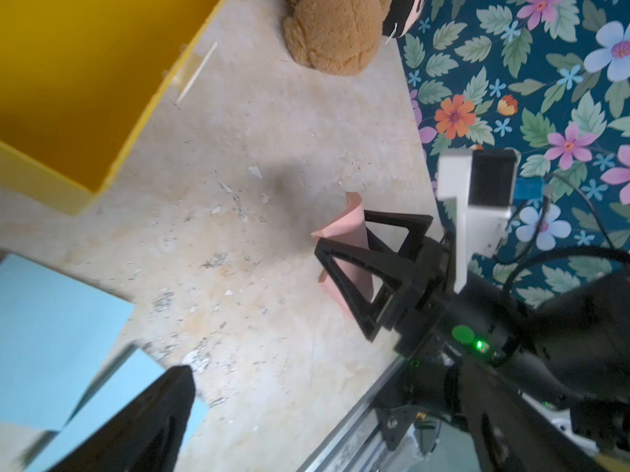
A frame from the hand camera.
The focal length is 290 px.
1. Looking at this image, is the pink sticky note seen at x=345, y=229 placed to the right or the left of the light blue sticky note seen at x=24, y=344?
right
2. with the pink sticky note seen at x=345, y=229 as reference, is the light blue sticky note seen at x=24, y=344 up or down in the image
down
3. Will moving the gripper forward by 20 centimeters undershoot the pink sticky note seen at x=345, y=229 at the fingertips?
no
